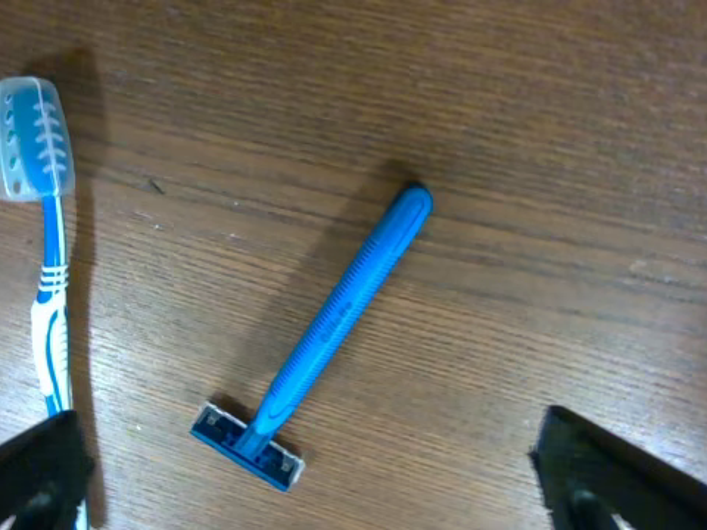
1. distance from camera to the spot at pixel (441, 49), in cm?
About 13.2 centimeters.
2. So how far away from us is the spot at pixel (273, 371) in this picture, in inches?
The depth is 6.5 inches.
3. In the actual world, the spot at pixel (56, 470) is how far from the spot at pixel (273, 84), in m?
About 0.111 meters.
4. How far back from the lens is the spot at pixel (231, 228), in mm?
Maybe 152 millimeters.
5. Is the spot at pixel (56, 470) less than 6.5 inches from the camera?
Yes.
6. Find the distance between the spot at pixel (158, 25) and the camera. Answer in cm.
Around 13.7 centimeters.
